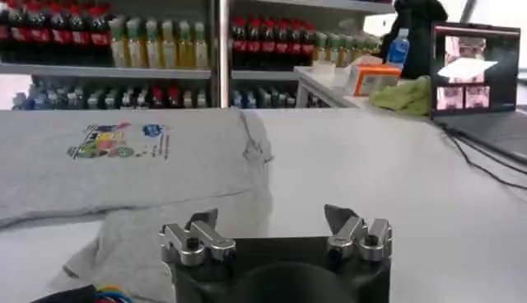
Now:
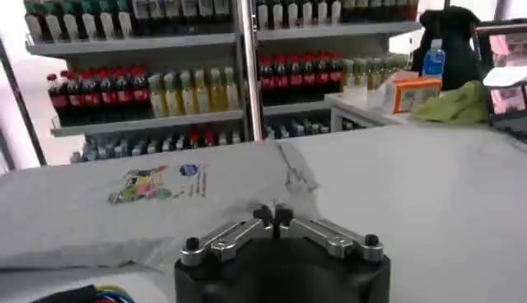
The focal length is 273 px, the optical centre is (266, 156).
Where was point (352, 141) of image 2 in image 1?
[311, 119]
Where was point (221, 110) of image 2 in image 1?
[189, 68]
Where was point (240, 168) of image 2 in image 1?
[204, 134]
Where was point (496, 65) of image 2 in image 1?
[446, 65]
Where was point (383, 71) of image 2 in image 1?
[353, 50]
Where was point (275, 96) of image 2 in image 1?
[245, 60]
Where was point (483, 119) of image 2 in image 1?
[427, 113]
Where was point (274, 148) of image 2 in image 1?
[237, 117]
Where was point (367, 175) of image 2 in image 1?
[319, 153]
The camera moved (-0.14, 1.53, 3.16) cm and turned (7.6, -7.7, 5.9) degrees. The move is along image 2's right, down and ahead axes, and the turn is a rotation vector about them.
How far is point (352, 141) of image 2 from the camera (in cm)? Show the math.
Same point in image 1: (311, 119)
Lens distortion: small
Corrected for the turn = (311, 119) rotated by (-7.6, 7.7, -5.9) degrees = (347, 148)
Disparity in y = 148 − 141 = 7 px, too small to triangulate
Depth ≈ 61.0 cm
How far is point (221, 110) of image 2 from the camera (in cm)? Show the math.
Same point in image 1: (189, 68)
Lens distortion: small
Corrected for the turn = (189, 68) rotated by (-7.6, 7.7, -5.9) degrees = (223, 114)
Disparity in y = 114 − 110 = 4 px, too small to triangulate
Depth ≈ 136.1 cm
